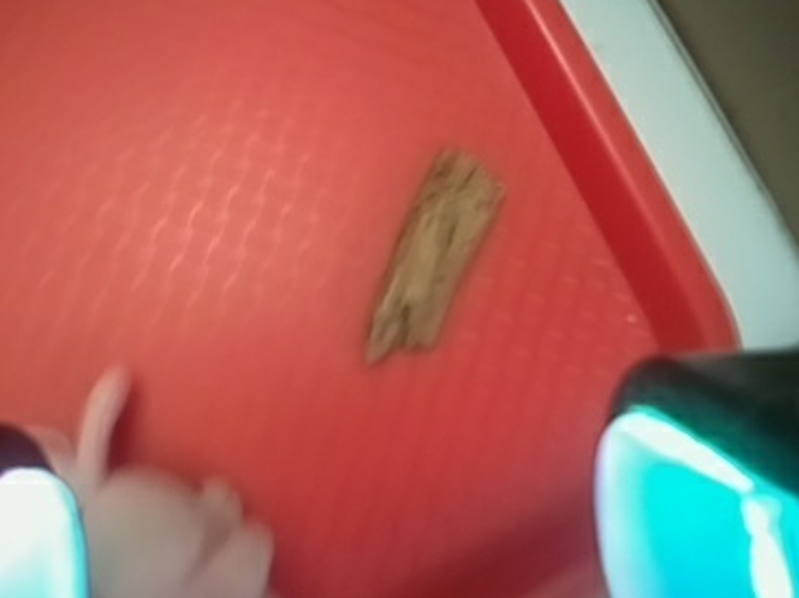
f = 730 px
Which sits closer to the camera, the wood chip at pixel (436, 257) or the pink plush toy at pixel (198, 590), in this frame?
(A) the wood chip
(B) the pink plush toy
(B) the pink plush toy
